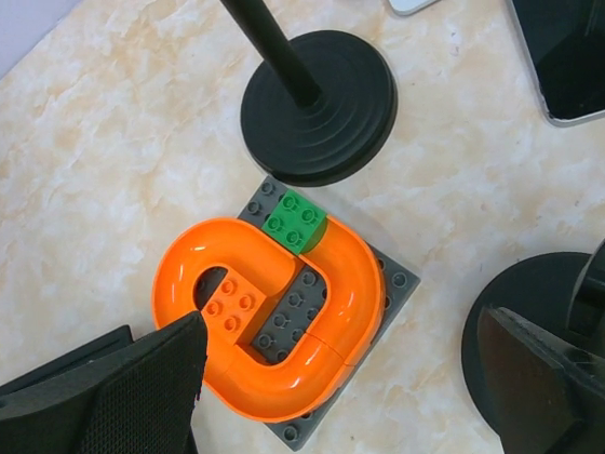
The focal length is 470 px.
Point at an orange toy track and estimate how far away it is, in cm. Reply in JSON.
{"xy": [271, 394], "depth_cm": 27.1}
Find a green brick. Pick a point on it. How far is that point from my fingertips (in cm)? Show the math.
Where the fingertips would meet: pixel (347, 320), depth ≈ 14.9 cm
Green brick: pixel (297, 221), depth ≈ 28.5 cm
Forward = object depth - fingertip depth = 28.5 - 14.9 = 13.6 cm
Right of the fingertips ≈ -3.1 cm
Down from the fingertips ≈ -4.3 cm
Total distance = √(forward² + right² + down²) = √(13.6² + (-3.1)² + (-4.3)²) = 14.6 cm
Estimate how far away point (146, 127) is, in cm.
37.7
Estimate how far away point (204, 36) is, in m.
0.379
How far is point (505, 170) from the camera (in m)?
0.284
